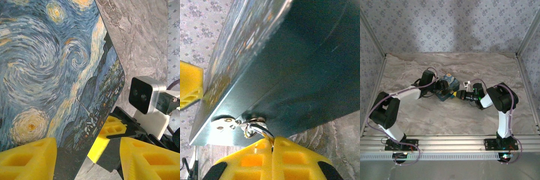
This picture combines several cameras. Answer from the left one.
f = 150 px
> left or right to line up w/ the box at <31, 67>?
Left
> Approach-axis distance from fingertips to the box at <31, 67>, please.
16 millimeters
